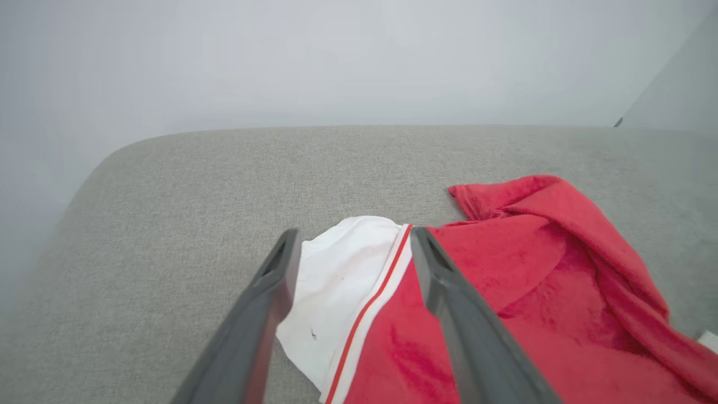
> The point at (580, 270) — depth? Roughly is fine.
0.22 m
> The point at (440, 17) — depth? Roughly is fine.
0.42 m
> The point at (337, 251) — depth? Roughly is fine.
0.24 m
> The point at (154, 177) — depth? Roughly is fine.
0.32 m
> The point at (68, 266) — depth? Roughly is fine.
0.24 m
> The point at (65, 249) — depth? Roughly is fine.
0.26 m
